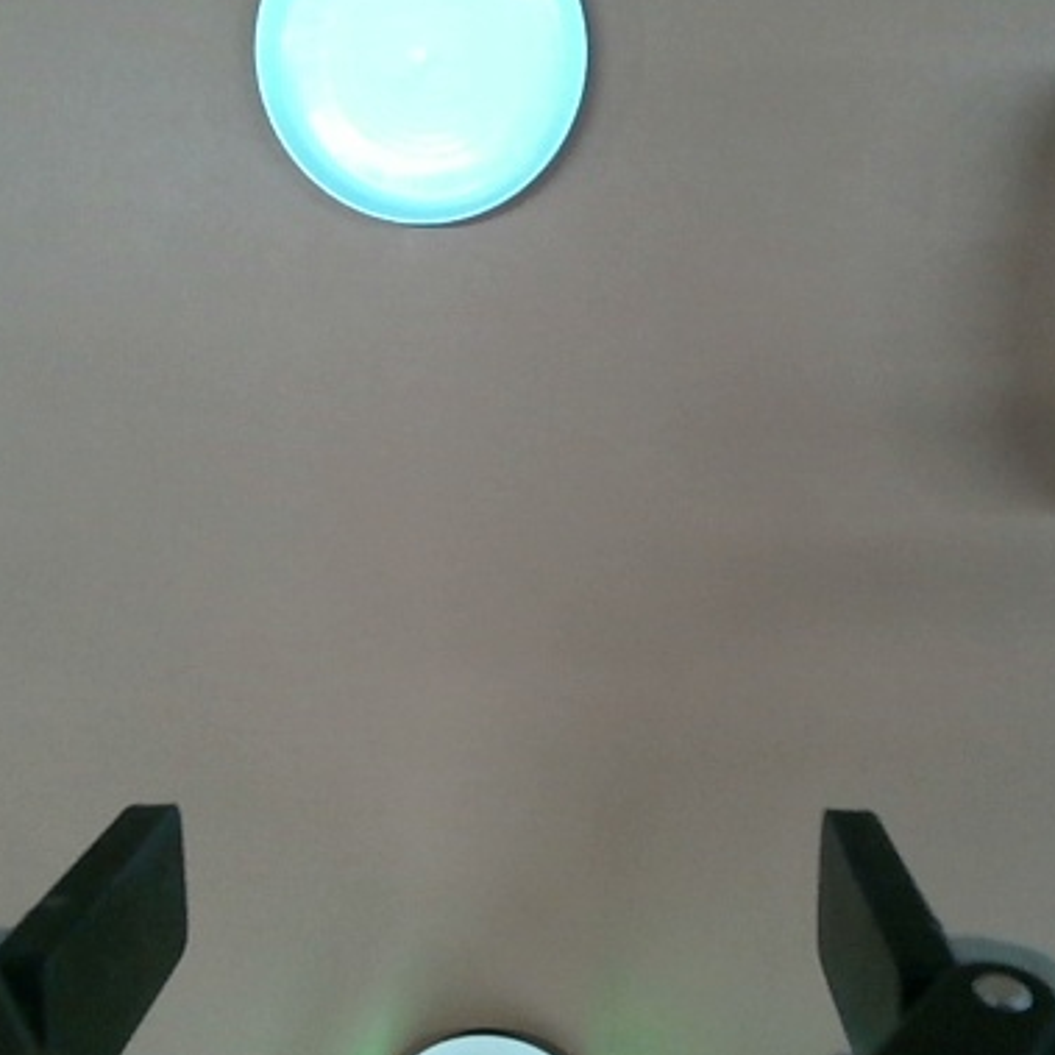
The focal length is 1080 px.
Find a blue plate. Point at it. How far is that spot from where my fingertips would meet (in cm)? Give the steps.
Where the fingertips would meet: pixel (500, 870), depth ~ 16.4 cm
Blue plate: pixel (421, 20), depth ~ 60.5 cm
Ahead = object depth - fingertip depth = 60.5 - 16.4 = 44.1 cm
Right of the fingertips ~ -7.2 cm
Down from the fingertips ~ -31.1 cm
Straight-line distance = sqrt(ahead**2 + right**2 + down**2) = sqrt(44.1**2 + (-7.2)**2 + (-31.1)**2) = 54.4 cm
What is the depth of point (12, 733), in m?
0.704
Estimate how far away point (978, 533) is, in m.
0.658
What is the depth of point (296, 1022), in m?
0.740
